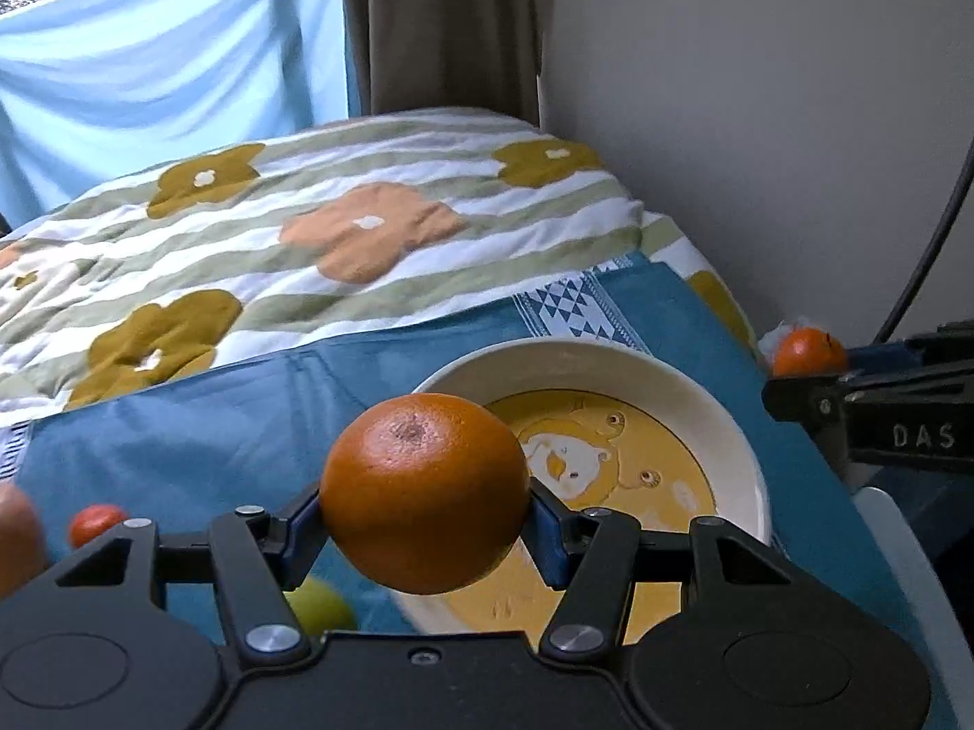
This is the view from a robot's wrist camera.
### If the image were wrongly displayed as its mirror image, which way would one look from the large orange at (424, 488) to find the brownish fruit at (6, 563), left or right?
right

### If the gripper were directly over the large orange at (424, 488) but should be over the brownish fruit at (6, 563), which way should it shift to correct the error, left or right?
left

